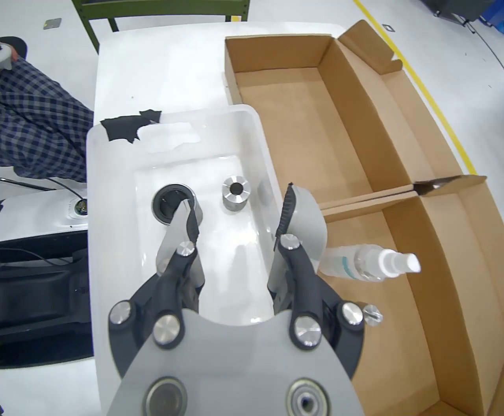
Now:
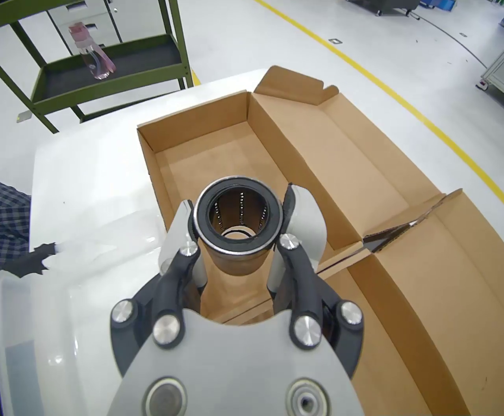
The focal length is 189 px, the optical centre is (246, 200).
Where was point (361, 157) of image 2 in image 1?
[409, 132]
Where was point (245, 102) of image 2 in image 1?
[324, 47]
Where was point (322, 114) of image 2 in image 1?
[383, 84]
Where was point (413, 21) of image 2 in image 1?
[467, 33]
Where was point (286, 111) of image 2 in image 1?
[360, 67]
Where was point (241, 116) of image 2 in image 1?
[315, 60]
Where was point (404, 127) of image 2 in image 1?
hidden
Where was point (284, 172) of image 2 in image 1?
[346, 122]
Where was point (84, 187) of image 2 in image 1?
[154, 87]
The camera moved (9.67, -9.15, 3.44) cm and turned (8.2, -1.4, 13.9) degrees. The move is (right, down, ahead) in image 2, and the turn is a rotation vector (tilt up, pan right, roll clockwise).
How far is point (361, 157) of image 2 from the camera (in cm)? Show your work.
In image 1: (409, 132)
Lens distortion: too large to triangulate
Depth ~ 37.0 cm
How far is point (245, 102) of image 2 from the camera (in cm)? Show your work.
In image 1: (324, 47)
Lens distortion: too large to triangulate
Depth ~ 36.1 cm
